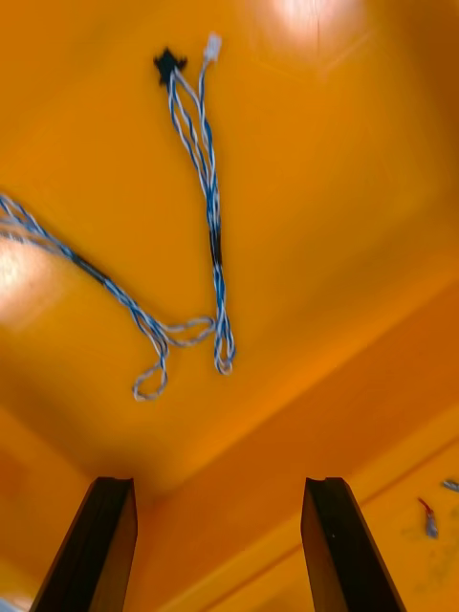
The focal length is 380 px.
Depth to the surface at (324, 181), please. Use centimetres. 18.5
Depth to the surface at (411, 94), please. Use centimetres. 17.7
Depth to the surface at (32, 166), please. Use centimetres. 16.9
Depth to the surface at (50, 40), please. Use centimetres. 15.5
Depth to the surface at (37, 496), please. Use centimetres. 19.1
